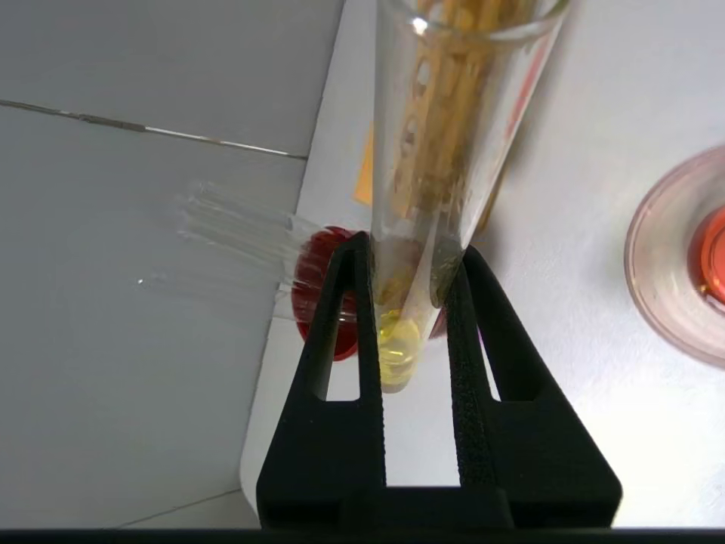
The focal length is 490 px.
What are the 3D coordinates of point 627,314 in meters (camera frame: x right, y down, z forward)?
(0.137, 0.022, 0.251)

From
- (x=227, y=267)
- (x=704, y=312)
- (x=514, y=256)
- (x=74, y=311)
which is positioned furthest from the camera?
(x=227, y=267)

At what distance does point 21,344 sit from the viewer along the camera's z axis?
0.392 m

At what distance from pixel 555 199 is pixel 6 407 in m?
0.455

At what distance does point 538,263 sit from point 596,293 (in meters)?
0.039

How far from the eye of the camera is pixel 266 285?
1.663 ft

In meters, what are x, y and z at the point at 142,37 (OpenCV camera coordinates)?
(-0.162, -0.172, 0.355)

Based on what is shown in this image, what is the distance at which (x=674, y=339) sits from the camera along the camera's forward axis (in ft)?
0.767

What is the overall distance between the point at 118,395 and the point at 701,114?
0.492 meters

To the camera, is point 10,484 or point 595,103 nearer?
point 595,103

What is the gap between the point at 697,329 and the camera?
0.226 metres

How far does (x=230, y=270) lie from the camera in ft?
1.553

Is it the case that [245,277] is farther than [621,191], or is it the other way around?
[245,277]

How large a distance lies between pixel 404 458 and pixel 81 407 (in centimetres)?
29.7

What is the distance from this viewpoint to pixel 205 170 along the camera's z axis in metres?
0.421

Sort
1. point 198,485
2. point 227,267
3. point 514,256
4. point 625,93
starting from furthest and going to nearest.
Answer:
1. point 198,485
2. point 227,267
3. point 514,256
4. point 625,93

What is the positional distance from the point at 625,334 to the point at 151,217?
0.361m

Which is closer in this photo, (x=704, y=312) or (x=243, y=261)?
(x=704, y=312)

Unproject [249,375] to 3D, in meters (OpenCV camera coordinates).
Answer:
(-0.125, 0.114, 0.541)

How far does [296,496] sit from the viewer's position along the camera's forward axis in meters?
0.068

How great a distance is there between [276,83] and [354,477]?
41.2 cm

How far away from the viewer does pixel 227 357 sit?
0.515m

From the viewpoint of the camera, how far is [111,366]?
17.46 inches
